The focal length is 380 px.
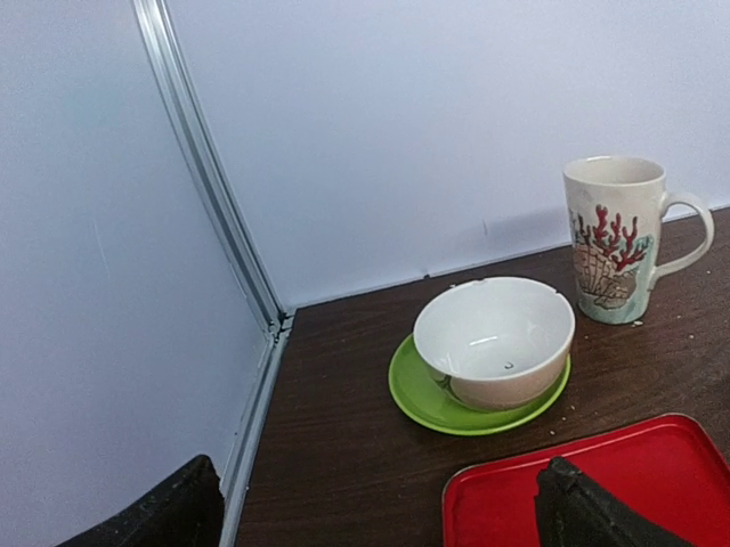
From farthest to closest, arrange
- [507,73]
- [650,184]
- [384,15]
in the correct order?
1. [507,73]
2. [384,15]
3. [650,184]

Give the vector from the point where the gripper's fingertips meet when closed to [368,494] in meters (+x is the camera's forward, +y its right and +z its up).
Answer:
(0.149, -0.005, -0.094)

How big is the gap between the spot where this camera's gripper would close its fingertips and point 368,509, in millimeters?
171

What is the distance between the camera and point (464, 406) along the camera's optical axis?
27.6 cm

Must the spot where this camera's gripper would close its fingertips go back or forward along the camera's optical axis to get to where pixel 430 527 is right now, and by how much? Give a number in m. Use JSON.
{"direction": "forward", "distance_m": 0.116}

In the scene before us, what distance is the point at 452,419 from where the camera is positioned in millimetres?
268

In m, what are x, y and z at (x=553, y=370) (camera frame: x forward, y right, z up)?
(0.224, 0.115, -0.055)

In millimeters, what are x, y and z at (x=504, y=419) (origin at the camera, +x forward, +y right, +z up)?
(253, 93, -97)

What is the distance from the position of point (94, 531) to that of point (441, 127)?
0.463 m

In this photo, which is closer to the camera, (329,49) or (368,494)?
(368,494)

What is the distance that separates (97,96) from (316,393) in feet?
1.143

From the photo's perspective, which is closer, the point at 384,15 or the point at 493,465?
the point at 493,465

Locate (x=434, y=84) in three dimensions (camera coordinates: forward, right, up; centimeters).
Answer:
(40.1, 6.9, 23.2)

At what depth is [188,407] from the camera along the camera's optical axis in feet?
1.006

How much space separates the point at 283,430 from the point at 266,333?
0.679 feet

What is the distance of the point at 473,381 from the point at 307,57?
387mm

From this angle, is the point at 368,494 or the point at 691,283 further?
the point at 691,283

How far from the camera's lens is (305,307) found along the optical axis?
1.677ft

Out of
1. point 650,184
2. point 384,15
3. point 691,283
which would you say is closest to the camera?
point 650,184

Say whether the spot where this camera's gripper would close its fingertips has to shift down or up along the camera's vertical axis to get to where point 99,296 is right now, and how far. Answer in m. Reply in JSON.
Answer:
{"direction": "up", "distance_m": 0.044}

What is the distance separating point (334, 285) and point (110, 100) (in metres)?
0.362

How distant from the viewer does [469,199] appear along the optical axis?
466 millimetres

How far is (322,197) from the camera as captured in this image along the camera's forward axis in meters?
0.467

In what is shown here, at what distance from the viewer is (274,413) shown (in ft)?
1.121

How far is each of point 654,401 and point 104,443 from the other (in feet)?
1.297

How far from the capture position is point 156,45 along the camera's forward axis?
0.344 metres

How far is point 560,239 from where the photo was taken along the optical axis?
484mm
